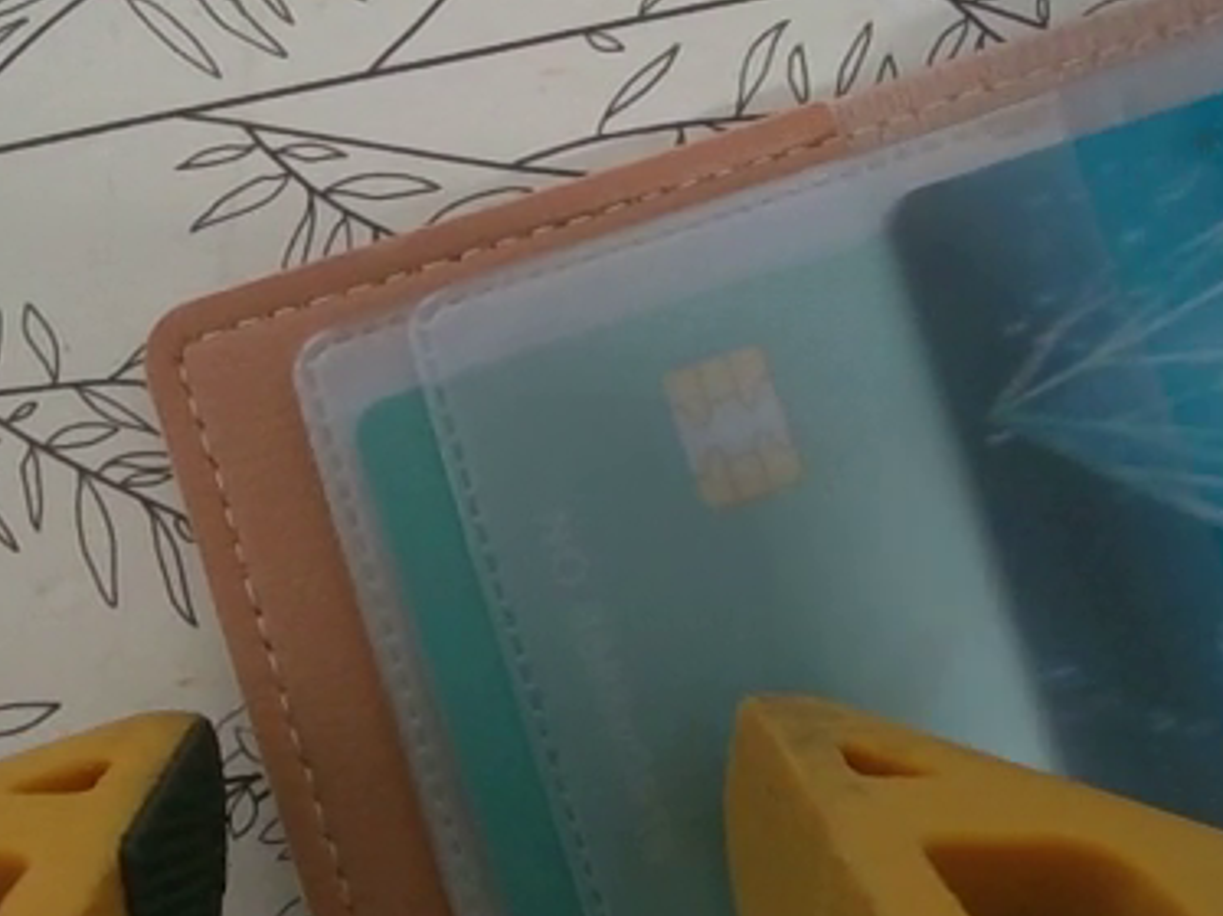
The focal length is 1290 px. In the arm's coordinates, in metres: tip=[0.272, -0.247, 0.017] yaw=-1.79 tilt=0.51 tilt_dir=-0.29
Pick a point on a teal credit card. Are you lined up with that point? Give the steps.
Teal credit card: at (717, 511)
Going straight down, the gripper lands at: (472, 760)
Offset right in the image ≈ 0.018 m
Offset up in the image ≈ 0.018 m
Image right, in the arm's axes = (cos(yaw), sin(yaw)) = (cos(-1.79), sin(-1.79)) = (-0.217, -0.976)
Image up, in the arm's axes = (-sin(yaw), cos(yaw)) = (0.976, -0.217)
Move = offset right × image right + offset up × image up = 0.018 × (-0.217, -0.976) + 0.018 × (0.976, -0.217) = (0.014, -0.021) m
Goal = tip + move = (0.272, -0.247) + (0.014, -0.021) = (0.286, -0.268) m
Distance to move = √(0.014² + (-0.021)²) = 0.025 m
Lined up (within 0.02 m)? 0.025 ≥ 0.02, so no
